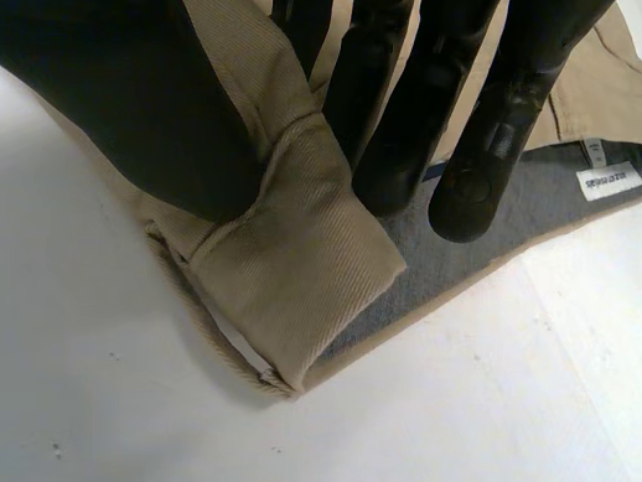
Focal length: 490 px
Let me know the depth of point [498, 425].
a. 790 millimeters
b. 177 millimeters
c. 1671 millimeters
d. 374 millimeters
b.
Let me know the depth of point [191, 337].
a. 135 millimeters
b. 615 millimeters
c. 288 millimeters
a.
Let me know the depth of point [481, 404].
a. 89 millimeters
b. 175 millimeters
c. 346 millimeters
b.
